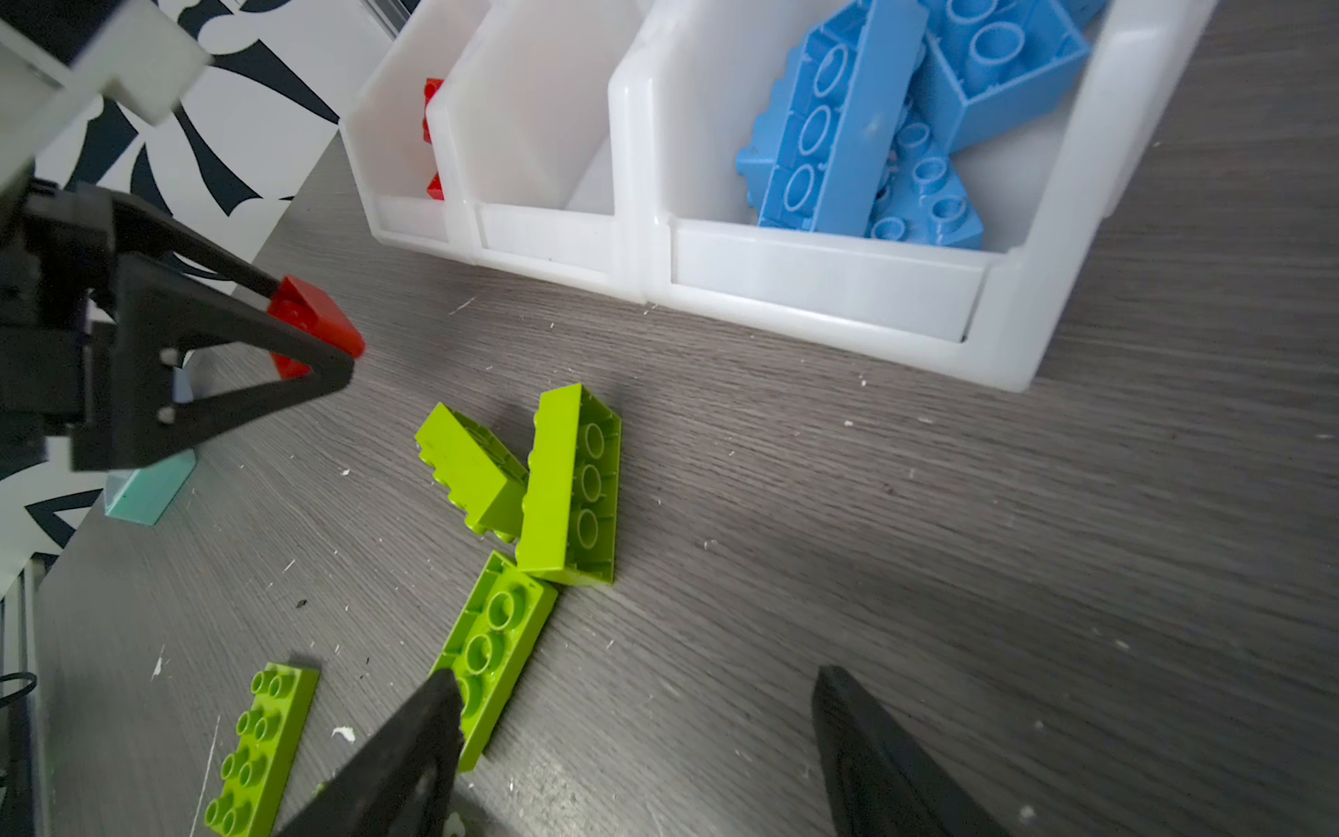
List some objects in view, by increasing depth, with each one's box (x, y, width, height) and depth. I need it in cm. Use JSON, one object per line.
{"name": "blue toy brick", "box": [910, 0, 180, 153], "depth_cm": 13.3}
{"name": "blue toy brick", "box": [750, 0, 178, 236], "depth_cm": 14.0}
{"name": "blue toy brick", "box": [866, 110, 117, 139], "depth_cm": 14.8}
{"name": "green toy brick", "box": [515, 384, 106, 202], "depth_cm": 15.6}
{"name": "blue toy brick", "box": [736, 49, 65, 159], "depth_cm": 17.0}
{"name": "green toy brick", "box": [430, 551, 127, 221], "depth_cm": 17.7}
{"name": "green toy brick", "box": [416, 404, 113, 139], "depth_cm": 17.9}
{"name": "green toy brick", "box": [205, 663, 114, 174], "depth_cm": 20.6}
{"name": "white plastic bin", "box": [344, 0, 872, 390], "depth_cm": 27.5}
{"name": "white plastic bin", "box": [340, 0, 150, 261], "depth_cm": 30.9}

